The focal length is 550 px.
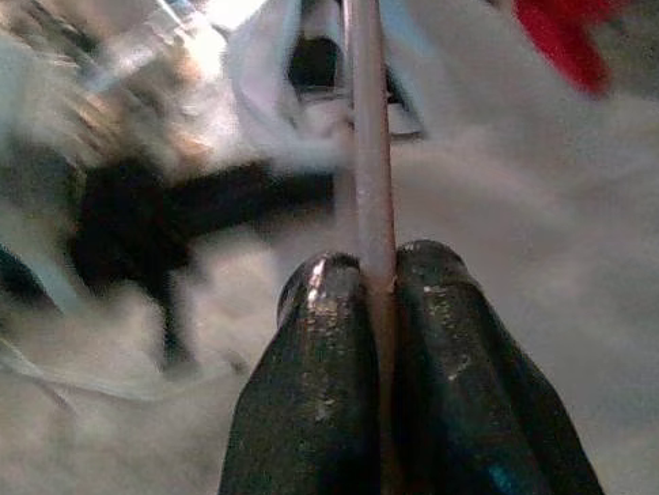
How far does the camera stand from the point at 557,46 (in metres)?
0.763

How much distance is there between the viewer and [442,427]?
0.201ft

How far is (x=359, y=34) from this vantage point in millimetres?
114

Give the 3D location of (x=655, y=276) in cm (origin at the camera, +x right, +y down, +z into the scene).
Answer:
(51.4, 4.6, 84.0)

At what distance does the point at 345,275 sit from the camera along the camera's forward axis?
0.258 ft

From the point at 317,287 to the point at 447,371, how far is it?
0.022m

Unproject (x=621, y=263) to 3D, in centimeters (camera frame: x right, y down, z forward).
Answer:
(47.4, 2.5, 86.6)

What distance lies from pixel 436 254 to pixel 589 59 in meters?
0.829

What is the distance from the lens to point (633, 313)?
0.840m

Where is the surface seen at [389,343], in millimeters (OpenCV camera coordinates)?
(9, 14, 79)

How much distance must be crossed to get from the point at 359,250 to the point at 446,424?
0.035 meters

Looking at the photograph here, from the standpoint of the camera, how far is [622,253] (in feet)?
2.851

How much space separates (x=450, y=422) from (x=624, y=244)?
93.8cm

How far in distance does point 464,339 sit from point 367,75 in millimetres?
64

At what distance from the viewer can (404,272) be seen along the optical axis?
0.083 meters

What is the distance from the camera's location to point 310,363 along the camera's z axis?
0.208 ft

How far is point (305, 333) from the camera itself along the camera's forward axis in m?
0.068
